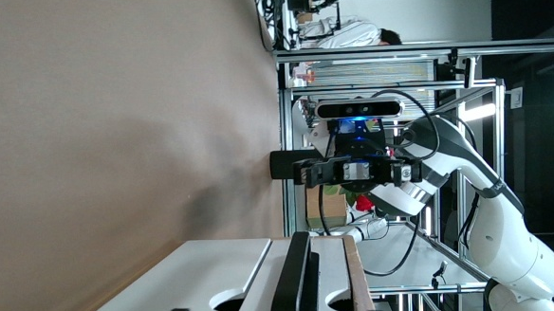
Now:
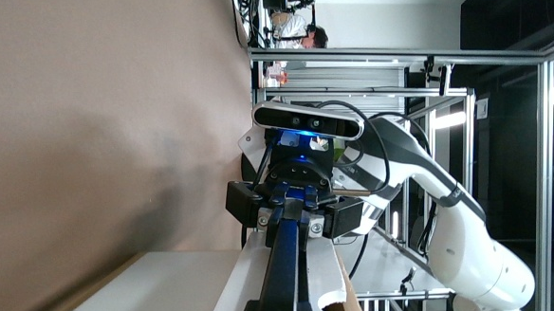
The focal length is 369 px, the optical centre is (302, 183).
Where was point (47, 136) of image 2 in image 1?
[110, 143]
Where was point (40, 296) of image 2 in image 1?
[108, 271]
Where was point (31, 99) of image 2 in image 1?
[98, 114]
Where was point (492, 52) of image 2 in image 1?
[519, 41]
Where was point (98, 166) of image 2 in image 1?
[147, 166]
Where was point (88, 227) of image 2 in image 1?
[141, 217]
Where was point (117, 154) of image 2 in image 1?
[161, 156]
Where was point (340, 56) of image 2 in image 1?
[367, 54]
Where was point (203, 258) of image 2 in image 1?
[236, 244]
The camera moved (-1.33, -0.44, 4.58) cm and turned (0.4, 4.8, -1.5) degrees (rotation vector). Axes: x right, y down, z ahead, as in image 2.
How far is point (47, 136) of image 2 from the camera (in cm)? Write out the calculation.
In image 1: (110, 143)
Lens distortion: small
Without the rotation = (110, 143) rotated by (-0.4, -4.8, 1.5) degrees = (70, 138)
Parallax in x = 70 - 47 = 23 px
Pixels from centre = 70 - 302 = -232 px
Depth = (focal length · move right - pixels from centre · move ahead) / parallax = (369 · (-1.33) - (-232) · 4.58) / 23 = (-490.77 - (-1062.56)) / 23 = 571.79 / 23 = 24.9 cm
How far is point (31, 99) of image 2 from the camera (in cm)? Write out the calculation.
In image 1: (98, 114)
Lens distortion: small
Without the rotation = (98, 114) rotated by (-0.4, -4.8, 1.5) degrees = (58, 107)
Parallax in x = 58 - 31 = 27 px
Pixels from centre = 58 - 302 = -244 px
Depth = (focal length · move right - pixels from centre · move ahead) / parallax = (369 · (-1.33) - (-244) · 4.58) / 27 = (-490.77 - (-1117.52)) / 27 = 626.75 / 27 = 23.2 cm
